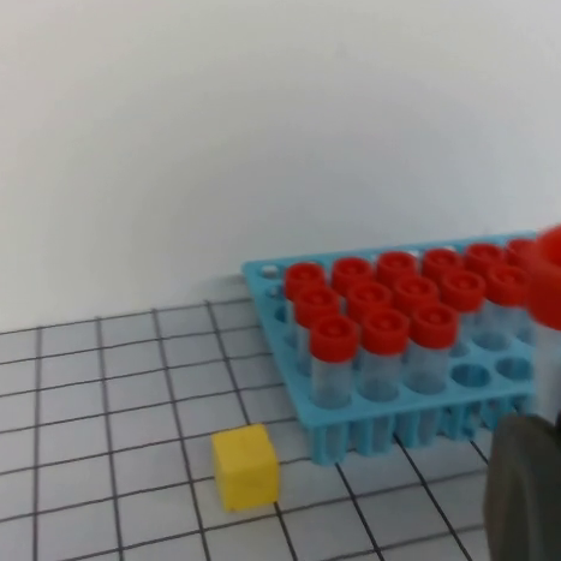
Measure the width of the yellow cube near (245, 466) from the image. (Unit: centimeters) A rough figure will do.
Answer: 4
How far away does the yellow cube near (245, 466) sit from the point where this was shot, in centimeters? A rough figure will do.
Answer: 46
